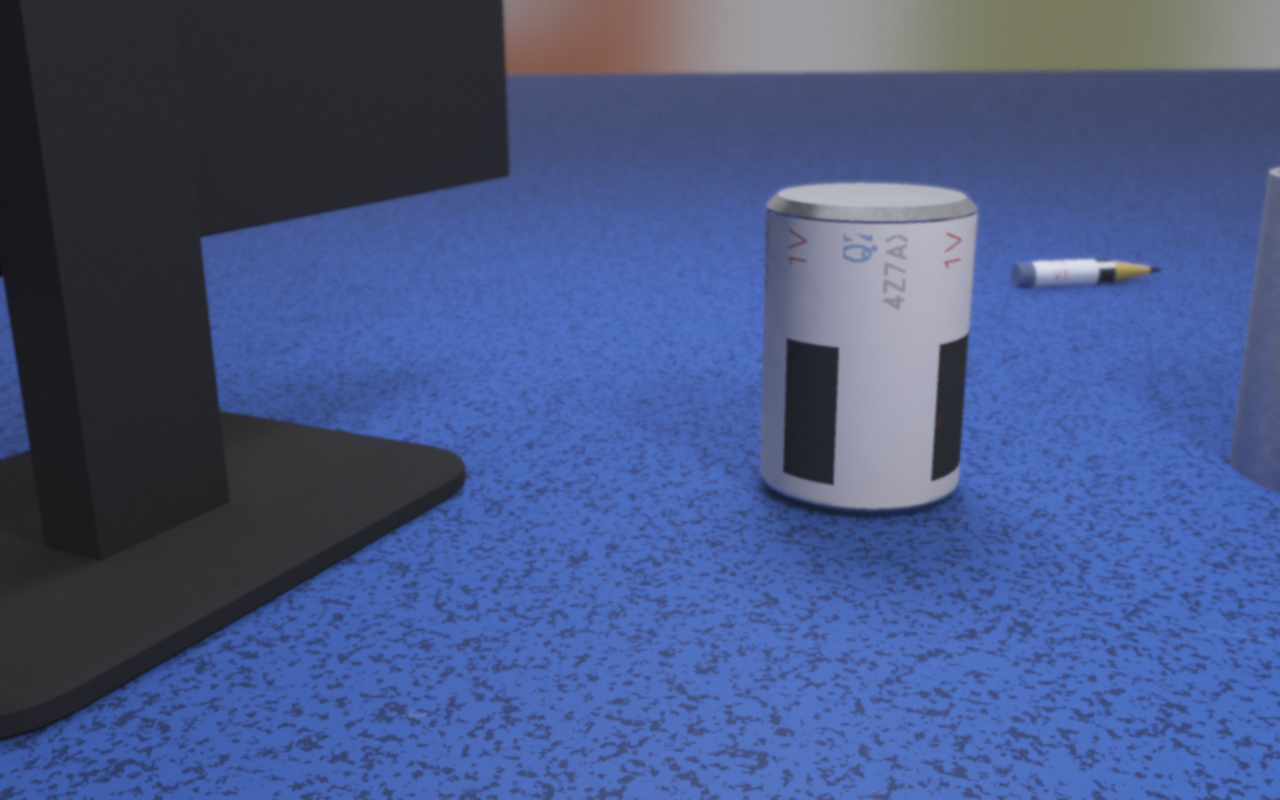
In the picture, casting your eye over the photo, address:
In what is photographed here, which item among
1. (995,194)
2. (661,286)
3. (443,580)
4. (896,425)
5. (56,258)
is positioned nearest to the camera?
(56,258)

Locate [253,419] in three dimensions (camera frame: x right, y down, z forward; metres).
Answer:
(-0.164, 0.008, 0.523)

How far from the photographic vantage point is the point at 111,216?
372 mm

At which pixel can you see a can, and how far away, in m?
(865, 345), 0.418 m

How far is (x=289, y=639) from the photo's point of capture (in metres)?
0.35

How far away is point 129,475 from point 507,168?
28.0 centimetres

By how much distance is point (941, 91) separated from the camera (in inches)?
130.62

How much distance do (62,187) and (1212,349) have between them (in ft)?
1.85

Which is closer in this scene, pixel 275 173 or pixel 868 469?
pixel 868 469

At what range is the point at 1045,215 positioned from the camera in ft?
3.72

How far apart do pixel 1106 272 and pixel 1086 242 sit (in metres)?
0.18

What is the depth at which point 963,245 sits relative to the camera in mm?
420

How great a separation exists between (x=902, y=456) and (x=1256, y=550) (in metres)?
0.12

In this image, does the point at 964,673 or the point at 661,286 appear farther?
the point at 661,286

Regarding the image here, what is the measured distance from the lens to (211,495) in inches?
16.64

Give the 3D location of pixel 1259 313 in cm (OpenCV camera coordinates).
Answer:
(23.2, -3.2, 46.3)

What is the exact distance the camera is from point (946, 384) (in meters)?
0.43

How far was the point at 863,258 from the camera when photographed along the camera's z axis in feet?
1.34
